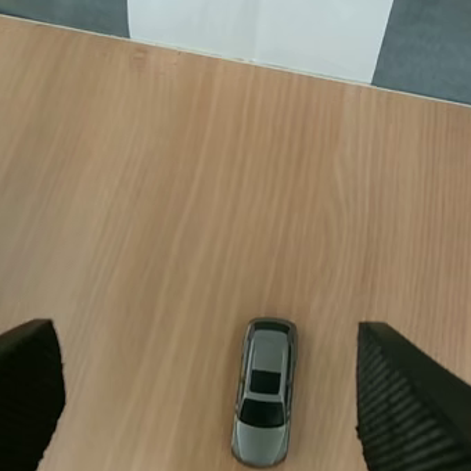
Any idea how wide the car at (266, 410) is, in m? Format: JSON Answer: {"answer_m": 0.025}
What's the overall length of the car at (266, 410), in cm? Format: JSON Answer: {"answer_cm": 6.6}
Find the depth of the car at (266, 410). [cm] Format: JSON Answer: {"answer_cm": 24.3}
